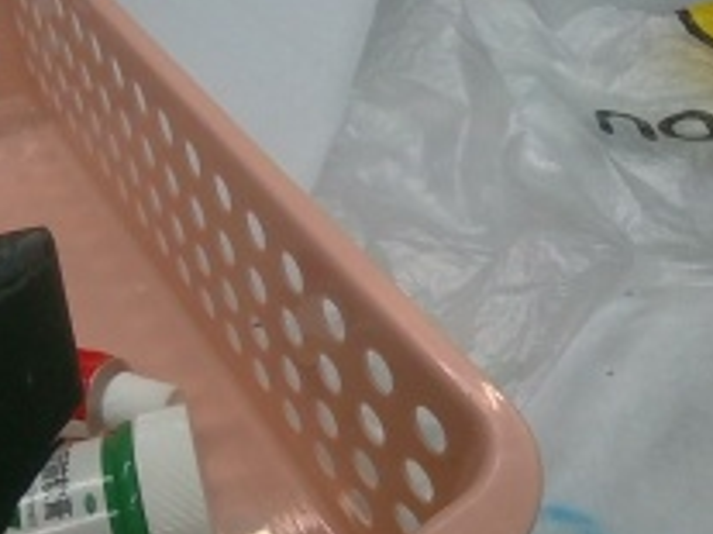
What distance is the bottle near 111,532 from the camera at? It's 0.146 m away.
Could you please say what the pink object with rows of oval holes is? It is a plastic basket.
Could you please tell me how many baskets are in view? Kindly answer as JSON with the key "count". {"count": 1}
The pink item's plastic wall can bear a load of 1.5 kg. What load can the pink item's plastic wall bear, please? 1.5 kg
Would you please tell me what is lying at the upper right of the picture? It is a crinkled, translucent plastic bag with some printing on it.
